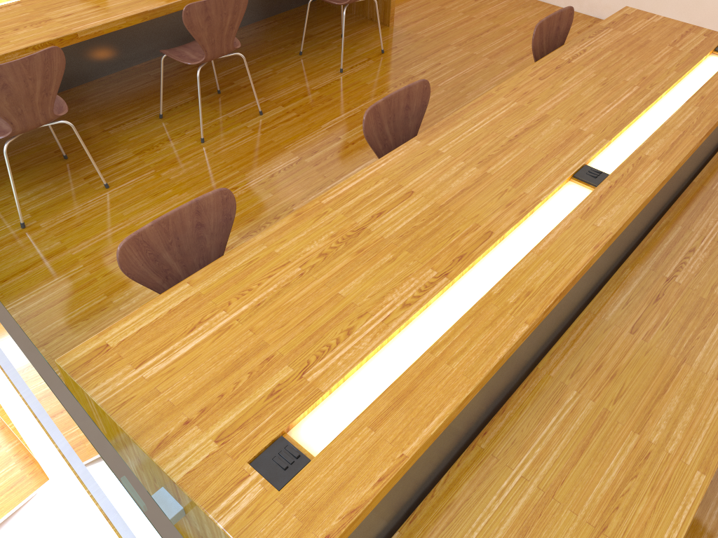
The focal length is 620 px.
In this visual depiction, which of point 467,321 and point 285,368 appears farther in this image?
point 467,321

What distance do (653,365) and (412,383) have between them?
0.90m

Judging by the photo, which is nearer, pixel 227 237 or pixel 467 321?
pixel 467 321

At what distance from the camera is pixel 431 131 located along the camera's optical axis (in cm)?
223

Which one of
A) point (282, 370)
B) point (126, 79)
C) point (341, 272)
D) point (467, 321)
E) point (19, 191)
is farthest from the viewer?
point (126, 79)

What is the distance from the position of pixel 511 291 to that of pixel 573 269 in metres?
0.21

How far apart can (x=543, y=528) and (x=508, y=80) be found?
69.1 inches

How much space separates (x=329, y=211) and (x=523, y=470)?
2.95 feet

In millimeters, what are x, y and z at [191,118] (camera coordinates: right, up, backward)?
(-920, 828, -3422)

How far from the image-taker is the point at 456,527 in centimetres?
148

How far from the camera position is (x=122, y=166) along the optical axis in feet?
10.0

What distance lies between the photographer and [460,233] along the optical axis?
1808 millimetres

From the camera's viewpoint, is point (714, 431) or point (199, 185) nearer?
point (714, 431)

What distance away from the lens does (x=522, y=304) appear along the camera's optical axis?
160cm

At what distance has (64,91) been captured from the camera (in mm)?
3598

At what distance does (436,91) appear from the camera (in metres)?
3.76

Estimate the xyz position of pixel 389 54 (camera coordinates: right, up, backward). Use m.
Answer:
(0.20, 1.42, -4.12)

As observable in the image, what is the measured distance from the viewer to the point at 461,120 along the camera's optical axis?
7.53 feet

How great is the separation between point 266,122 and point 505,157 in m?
1.70

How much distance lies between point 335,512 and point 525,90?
190cm

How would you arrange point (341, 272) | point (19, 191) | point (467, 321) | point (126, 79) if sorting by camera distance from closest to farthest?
point (467, 321), point (341, 272), point (19, 191), point (126, 79)

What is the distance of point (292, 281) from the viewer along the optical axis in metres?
1.64

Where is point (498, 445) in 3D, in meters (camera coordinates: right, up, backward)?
(0.37, -0.47, -1.65)
